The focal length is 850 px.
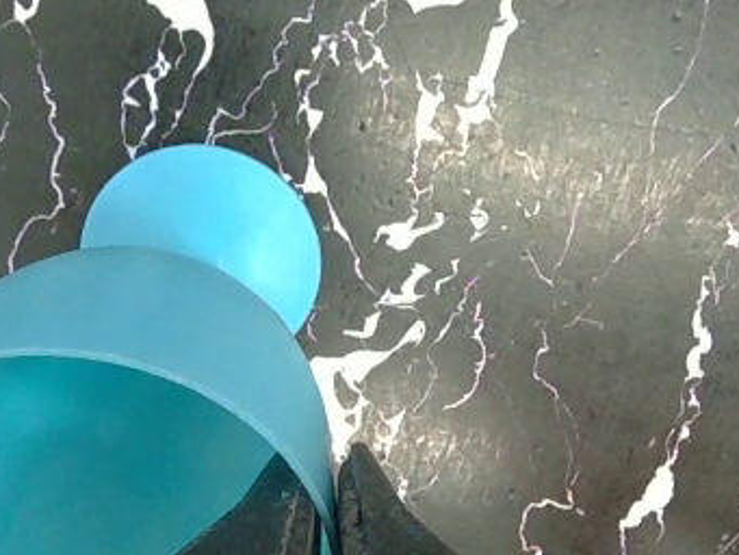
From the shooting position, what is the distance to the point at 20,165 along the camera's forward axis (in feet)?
0.90

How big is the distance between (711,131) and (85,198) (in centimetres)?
20.6

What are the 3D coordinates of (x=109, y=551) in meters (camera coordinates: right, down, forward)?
(-0.051, 0.054, 0.162)

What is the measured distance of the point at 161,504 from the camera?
0.17 meters

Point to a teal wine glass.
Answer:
(31,478)

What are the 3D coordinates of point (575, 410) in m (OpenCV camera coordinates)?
(0.073, 0.048, 0.302)

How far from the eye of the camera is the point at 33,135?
0.27 meters

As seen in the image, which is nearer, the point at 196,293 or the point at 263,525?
the point at 263,525

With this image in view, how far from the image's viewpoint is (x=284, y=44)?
0.897 ft

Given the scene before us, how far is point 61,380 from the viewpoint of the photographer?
0.17 metres

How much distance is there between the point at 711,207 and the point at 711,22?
59 millimetres

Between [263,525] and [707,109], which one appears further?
[707,109]

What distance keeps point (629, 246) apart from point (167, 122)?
0.520 feet

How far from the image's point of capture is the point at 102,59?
27.1cm

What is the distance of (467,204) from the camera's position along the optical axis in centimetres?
28.6

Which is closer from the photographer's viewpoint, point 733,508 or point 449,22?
point 449,22

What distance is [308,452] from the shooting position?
120mm

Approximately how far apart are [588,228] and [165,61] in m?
0.15
